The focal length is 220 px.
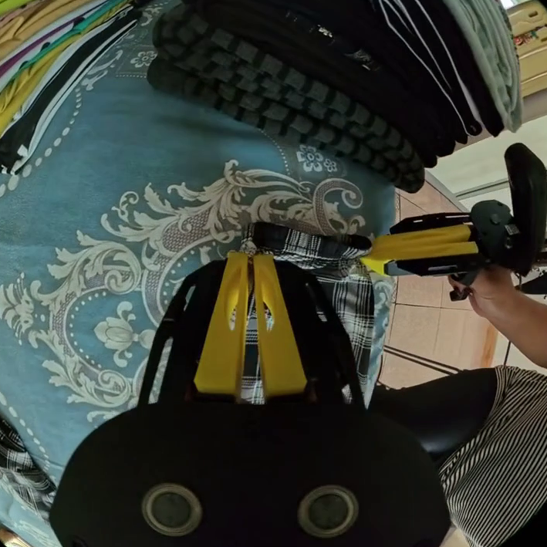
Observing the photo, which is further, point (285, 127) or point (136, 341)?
point (285, 127)

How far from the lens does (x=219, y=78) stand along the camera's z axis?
0.19 metres

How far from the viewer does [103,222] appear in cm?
19.3

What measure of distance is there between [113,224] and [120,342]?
0.14 meters

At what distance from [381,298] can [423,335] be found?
1681 millimetres

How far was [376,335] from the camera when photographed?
1.071 feet

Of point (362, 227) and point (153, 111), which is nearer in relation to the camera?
point (153, 111)

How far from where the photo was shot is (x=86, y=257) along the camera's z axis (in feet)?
0.61

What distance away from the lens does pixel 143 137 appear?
0.672ft

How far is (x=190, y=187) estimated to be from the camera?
0.755 ft

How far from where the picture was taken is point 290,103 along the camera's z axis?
0.22m

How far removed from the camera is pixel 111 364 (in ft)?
0.64

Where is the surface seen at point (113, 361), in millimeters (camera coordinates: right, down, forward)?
(-183, 106, 197)

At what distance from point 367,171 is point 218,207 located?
25.6cm

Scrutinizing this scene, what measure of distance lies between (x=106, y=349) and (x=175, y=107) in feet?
1.04

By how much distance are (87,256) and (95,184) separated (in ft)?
0.29

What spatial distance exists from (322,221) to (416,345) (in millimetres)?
1737

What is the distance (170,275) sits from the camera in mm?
224

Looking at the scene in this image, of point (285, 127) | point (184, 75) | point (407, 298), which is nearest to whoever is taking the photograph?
point (184, 75)

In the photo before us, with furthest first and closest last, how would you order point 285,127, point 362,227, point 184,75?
point 362,227
point 285,127
point 184,75

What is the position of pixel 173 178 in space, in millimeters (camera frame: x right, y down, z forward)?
(-116, -112, 222)

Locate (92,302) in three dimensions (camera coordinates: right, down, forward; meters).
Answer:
(-0.200, 0.035, 0.189)

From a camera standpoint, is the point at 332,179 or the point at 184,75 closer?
the point at 184,75
